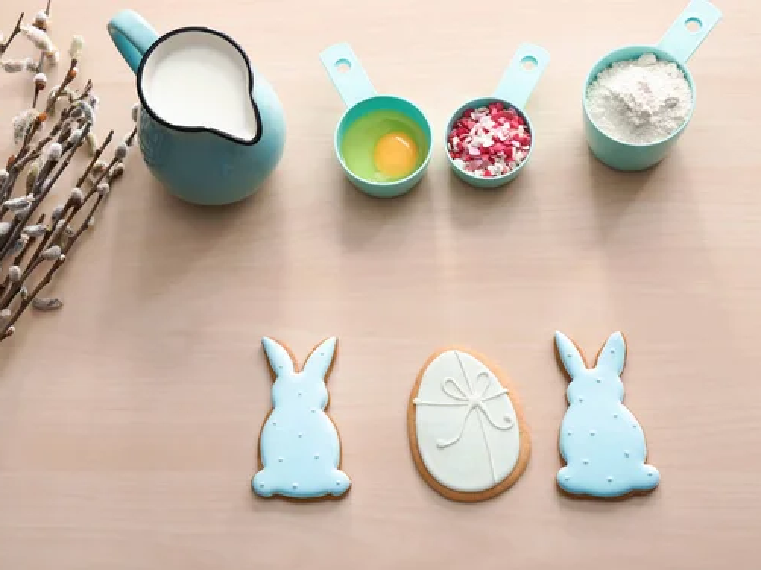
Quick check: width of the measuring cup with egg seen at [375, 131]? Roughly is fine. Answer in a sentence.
I'd say 7 cm.

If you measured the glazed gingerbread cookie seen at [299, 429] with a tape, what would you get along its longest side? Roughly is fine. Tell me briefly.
around 11 cm

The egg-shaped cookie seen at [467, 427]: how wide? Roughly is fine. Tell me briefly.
Somewhere near 8 cm.

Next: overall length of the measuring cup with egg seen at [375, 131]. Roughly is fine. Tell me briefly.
close to 12 cm

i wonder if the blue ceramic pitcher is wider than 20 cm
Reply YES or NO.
NO

